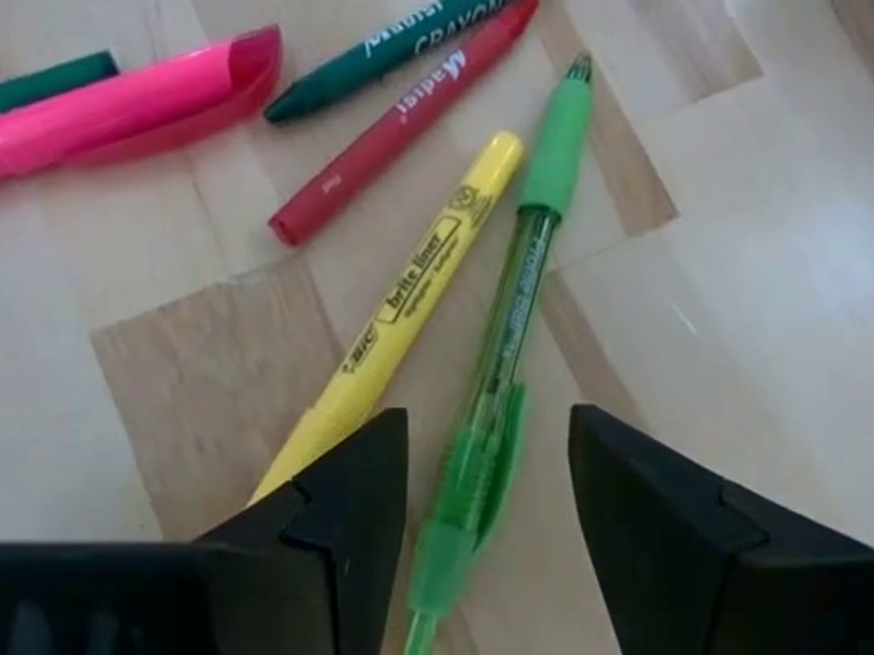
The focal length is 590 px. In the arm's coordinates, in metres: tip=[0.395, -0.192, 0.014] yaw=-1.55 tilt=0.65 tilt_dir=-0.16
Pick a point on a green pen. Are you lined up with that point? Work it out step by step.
Green pen: at (492, 393)
Spot straight below the gripper: (483, 441)
Gap right in the image ≈ 0.002 m
Gap up in the image ≈ 0.010 m
Image right, in the arm's axes = (cos(yaw), sin(yaw)) = (cos(-1.55), sin(-1.55)) = (0.021, -1.000)
Image up, in the arm's axes = (-sin(yaw), cos(yaw)) = (1.000, 0.021)
Move = gap right * image right + gap up * image up = 0.002 * (0.021, -1.000) + 0.010 * (1.000, 0.021) = (0.010, -0.002) m
New position = tip + move = (0.395, -0.192) + (0.010, -0.002) = (0.405, -0.194) m
Length of the move = sqrt(0.010^2 + (-0.002)^2) = 0.010 m
Lined up (within 0.02 m)? 0.010 < 0.02, so yes
